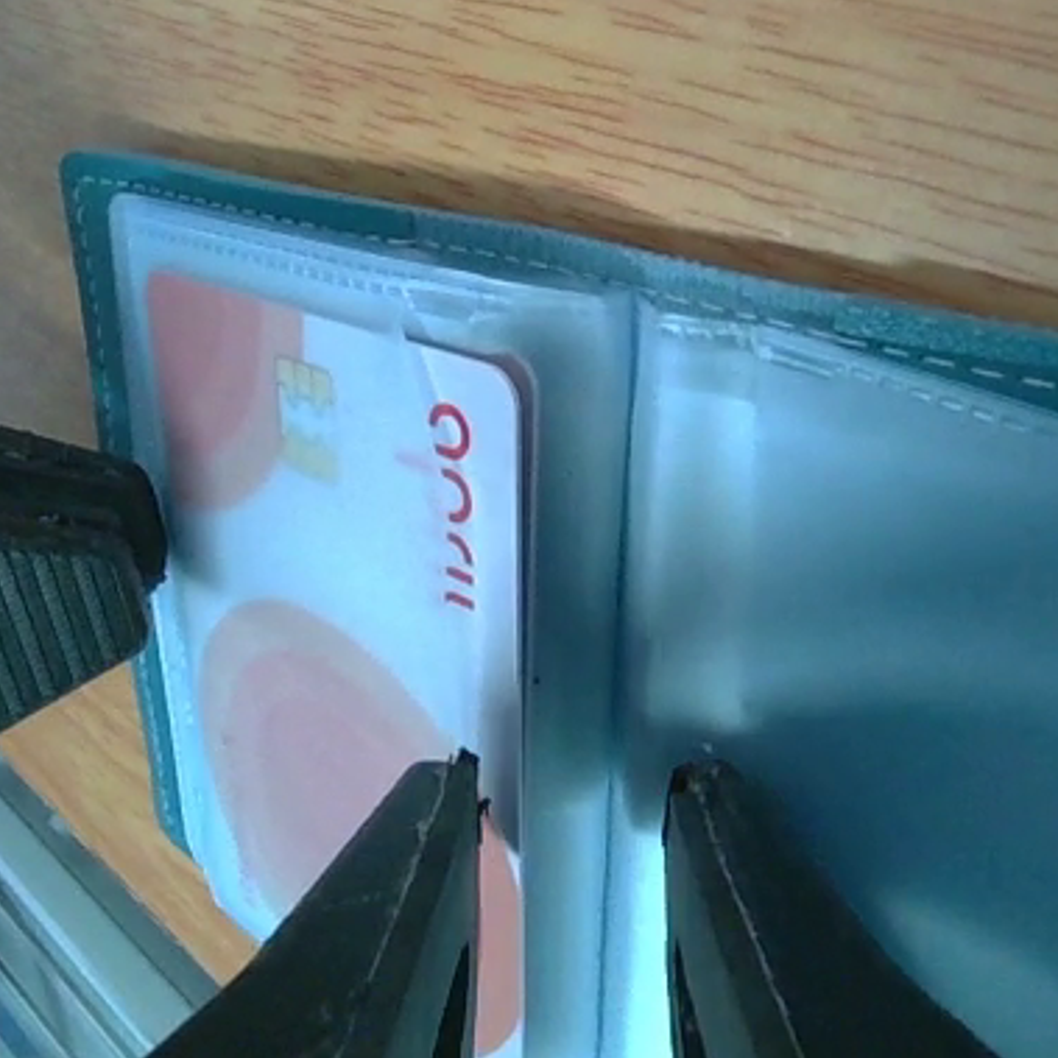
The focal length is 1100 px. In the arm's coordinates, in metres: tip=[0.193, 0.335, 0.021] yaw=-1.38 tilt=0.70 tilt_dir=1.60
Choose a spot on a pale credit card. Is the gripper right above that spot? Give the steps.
Pale credit card: pixel (344, 459)
Going straight down, the gripper lands at: (587, 806)
Gap right in the image ≈ -0.025 m
Gap up in the image ≈ 0.027 m
Image right, in the arm's axes = (cos(yaw), sin(yaw)) = (cos(-1.38), sin(-1.38)) = (0.190, -0.982)
Image up, in the arm's axes = (-sin(yaw), cos(yaw)) = (0.982, 0.190)
Move = gap right × image right + gap up × image up = -0.025 × (0.190, -0.982) + 0.027 × (0.982, 0.190) = (0.022, 0.030) m
Goal = tip + move = (0.193, 0.335) + (0.022, 0.030) = (0.215, 0.365) m
Length of the move = √(0.022² + 0.030²) = 0.037 m
Lined up (within 0.02 m)? 0.037 ≥ 0.02, so no
